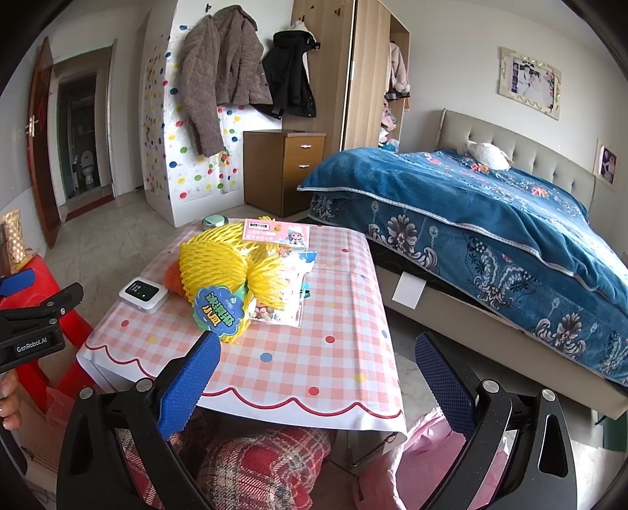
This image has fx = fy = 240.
Weighing the blue floral blanket at pixel (490, 212) against the dark screen at pixel (143, 294) for camera distance, the nearer is the dark screen.
Of the round blue-and-green label at pixel (219, 311) and the pink printed header card at pixel (276, 235), the one in front from the camera's view is the round blue-and-green label.
The camera sees point (393, 465) at a depth of 0.28 metres.
From the lens, point (158, 130) is about 1.12 metres away.
